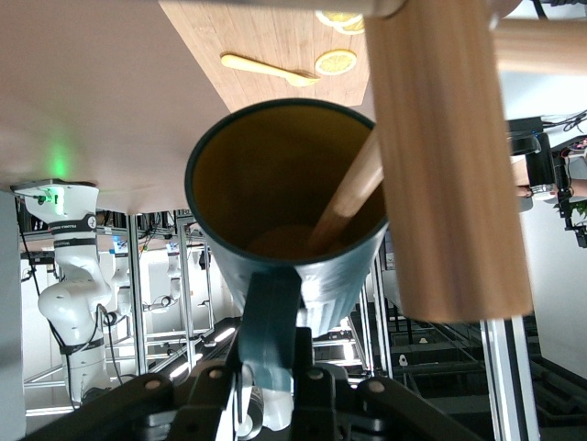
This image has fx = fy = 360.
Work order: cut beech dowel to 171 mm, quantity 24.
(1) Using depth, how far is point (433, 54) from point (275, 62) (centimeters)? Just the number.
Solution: 46.1
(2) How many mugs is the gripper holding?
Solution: Just one
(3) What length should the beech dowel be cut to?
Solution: The beech dowel should be cut to 171 mm.
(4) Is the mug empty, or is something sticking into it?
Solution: A wooden stick is in it
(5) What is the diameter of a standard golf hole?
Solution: About 108 mm (4.25 inches)
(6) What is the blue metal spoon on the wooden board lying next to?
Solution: The spoon on the board is actually wooden, not blue metal, and it lies next to a lemon slice.
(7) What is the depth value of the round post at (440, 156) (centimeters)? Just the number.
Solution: 6.2
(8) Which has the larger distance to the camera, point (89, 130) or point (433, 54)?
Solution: point (89, 130)
